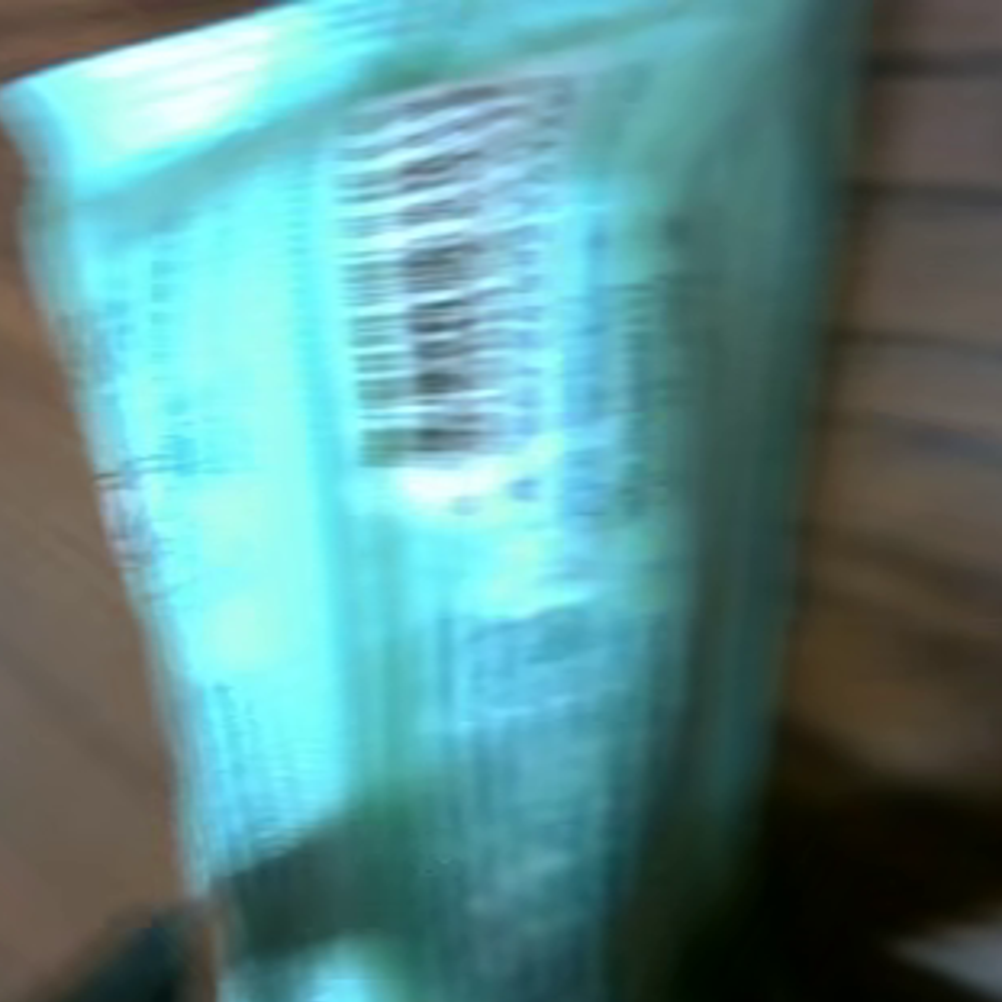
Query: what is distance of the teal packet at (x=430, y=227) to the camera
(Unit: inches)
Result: 2.7
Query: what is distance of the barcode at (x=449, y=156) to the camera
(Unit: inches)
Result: 2.7
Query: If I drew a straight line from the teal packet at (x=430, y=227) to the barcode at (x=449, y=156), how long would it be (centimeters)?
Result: 0.5
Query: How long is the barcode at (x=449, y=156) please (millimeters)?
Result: 25
